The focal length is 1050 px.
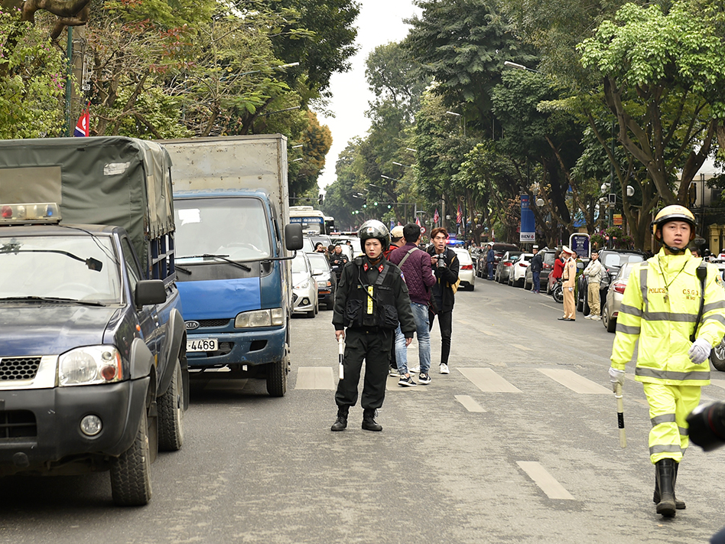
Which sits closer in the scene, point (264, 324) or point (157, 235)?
point (157, 235)

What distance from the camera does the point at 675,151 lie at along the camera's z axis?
3846 centimetres

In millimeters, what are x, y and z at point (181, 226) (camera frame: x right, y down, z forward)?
(-1947, -486, 11278)

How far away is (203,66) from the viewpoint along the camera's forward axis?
3049 centimetres

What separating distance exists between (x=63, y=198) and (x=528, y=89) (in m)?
38.2

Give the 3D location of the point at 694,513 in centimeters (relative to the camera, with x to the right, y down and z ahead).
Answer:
(200, 145, 634)

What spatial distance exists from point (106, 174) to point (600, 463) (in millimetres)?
4393

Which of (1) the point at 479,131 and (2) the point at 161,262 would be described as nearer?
(2) the point at 161,262

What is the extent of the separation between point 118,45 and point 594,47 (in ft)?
38.0

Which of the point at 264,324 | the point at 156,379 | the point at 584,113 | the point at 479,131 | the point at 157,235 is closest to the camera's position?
the point at 156,379

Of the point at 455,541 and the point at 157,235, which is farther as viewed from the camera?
the point at 157,235

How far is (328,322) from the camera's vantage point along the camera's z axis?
22.3 m

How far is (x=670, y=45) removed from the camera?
2487 cm

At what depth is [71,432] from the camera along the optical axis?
553cm

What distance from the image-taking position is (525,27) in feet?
104

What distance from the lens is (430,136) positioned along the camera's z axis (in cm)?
6799

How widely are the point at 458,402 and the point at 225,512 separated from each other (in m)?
5.10

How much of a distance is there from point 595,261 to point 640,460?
18305 millimetres

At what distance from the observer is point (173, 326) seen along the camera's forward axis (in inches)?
313

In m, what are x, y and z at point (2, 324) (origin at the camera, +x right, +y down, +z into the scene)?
(-1.99, 0.29, 5.78)

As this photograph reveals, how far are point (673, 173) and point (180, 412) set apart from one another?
27.3m

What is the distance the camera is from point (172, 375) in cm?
775

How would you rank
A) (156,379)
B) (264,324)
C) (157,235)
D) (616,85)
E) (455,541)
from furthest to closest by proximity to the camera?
(616,85) > (264,324) > (157,235) > (156,379) > (455,541)
